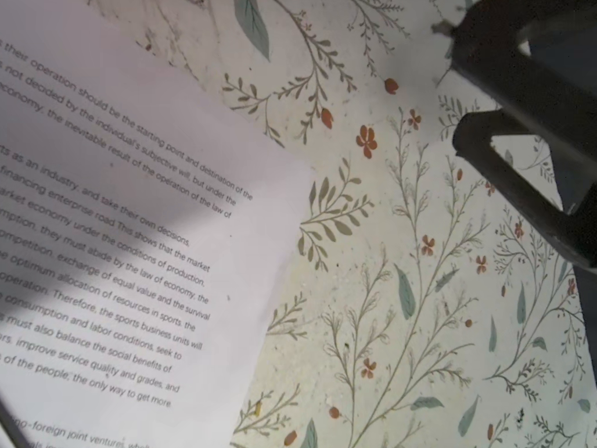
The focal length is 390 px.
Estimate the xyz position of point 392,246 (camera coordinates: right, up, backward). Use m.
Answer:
(0.055, -0.014, -0.248)

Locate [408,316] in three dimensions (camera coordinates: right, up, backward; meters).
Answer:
(0.068, -0.056, -0.254)

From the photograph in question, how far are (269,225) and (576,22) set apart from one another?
5.03 inches

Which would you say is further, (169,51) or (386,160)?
(386,160)

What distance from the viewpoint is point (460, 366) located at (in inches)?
11.27

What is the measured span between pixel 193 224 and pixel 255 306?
48 mm

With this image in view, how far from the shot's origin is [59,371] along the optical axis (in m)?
0.13

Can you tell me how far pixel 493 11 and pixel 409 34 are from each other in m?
0.17

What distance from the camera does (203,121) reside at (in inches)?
6.97

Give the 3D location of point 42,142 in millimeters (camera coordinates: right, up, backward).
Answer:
(-95, 28, -136)

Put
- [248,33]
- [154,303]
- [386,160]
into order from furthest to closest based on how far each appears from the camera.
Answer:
[386,160] > [248,33] > [154,303]

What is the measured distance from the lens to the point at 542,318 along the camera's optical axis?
358 mm

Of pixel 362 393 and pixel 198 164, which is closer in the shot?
pixel 198 164

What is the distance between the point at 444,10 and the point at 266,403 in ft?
0.86

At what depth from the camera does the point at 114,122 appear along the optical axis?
0.503 ft

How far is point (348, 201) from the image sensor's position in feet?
0.75

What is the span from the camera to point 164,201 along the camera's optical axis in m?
0.16

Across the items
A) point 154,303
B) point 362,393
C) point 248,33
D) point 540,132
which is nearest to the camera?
point 540,132

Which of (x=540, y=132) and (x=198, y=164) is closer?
(x=540, y=132)

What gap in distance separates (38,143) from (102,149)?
2.3 centimetres

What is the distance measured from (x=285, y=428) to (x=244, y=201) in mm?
110

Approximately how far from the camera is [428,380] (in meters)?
0.26

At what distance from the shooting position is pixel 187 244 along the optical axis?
0.17m
